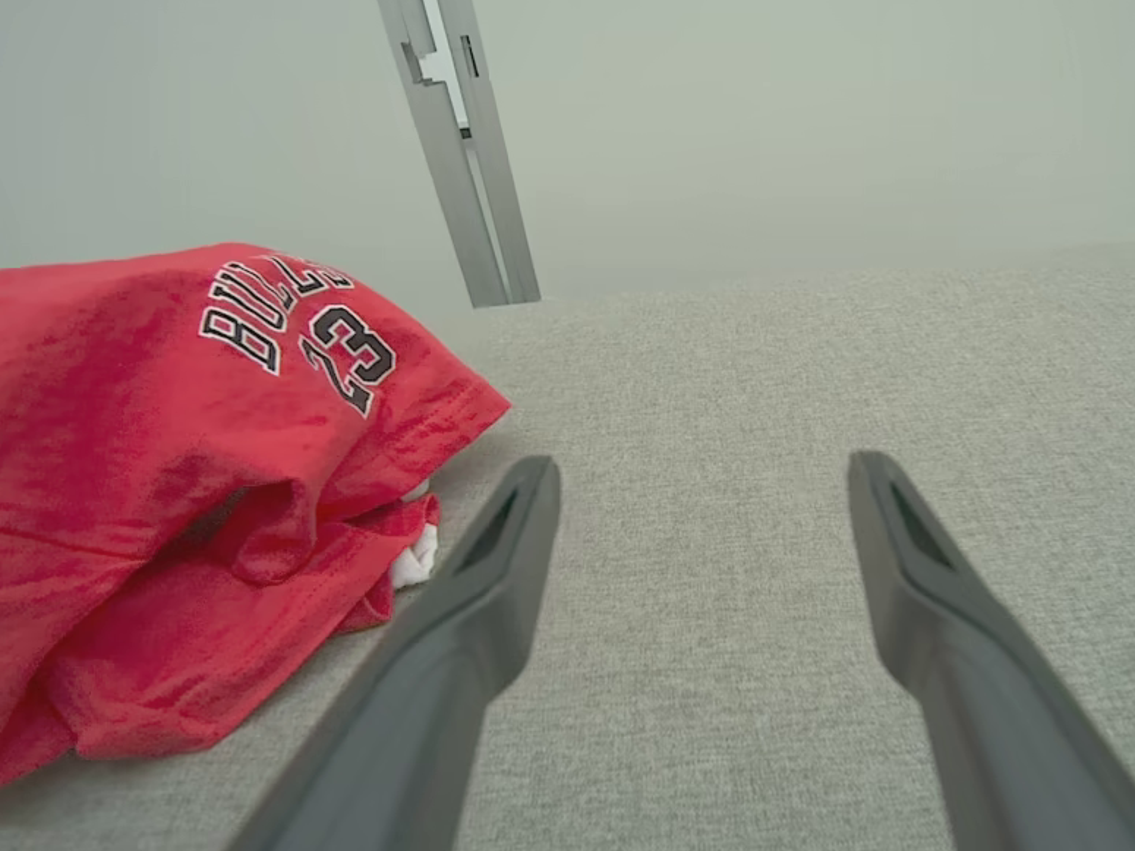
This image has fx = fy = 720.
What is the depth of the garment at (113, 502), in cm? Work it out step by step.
True size ≈ 13.9 cm
Opposite edges: (86, 264), (143, 755)
Size in the image = sqrt((143 - 86)^2 + (755 - 264)^2) = 494 px
Distance from the camera = focal length * true size / size in the image = 720 * 13.9 / 494 = 20.3 cm
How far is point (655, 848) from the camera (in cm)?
17.4
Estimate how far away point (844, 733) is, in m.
0.192
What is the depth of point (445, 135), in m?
0.690
